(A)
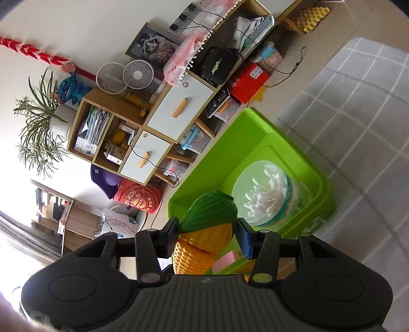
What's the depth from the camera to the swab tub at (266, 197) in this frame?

7 inches, roughly.

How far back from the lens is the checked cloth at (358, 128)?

Approximately 7 inches.

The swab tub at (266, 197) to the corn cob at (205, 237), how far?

Roughly 3 inches in a straight line.

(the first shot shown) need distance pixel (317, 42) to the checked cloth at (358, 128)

They're about 35 inches apart.

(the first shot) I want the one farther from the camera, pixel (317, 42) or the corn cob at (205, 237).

Pixel (317, 42) is more distant.

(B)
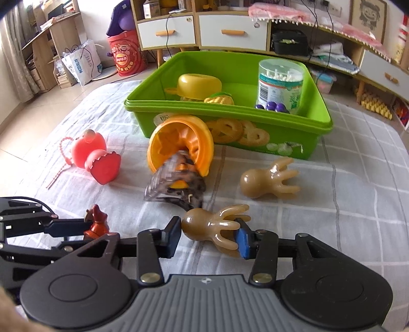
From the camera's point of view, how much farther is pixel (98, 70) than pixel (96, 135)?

Pixel (98, 70) is farther by 40 inches.

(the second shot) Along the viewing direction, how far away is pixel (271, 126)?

Maybe 7 inches.

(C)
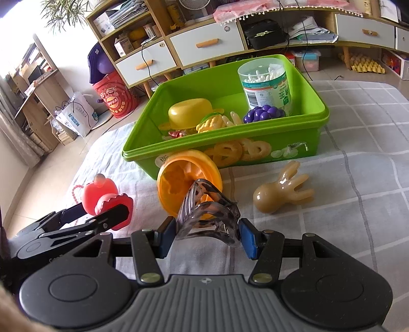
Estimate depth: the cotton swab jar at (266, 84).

That's 8 inches.

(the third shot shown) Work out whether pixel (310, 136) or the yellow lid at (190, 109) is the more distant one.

The yellow lid at (190, 109) is farther.

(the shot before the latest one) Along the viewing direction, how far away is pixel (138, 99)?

I'd say 9 inches.

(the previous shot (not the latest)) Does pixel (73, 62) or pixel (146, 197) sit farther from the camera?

Farther: pixel (73, 62)

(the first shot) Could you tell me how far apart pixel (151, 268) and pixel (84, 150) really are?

Straight line: 48 inches.

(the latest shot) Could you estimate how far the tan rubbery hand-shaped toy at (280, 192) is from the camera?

Looks like 6 inches.

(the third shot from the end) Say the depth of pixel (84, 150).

About 40 inches from the camera.

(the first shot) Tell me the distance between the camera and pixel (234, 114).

42 inches.

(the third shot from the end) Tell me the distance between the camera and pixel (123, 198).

53 inches, roughly.

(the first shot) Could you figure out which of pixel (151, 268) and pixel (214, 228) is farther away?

That would be pixel (214, 228).

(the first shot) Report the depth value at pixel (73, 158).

I'd estimate 48 inches.

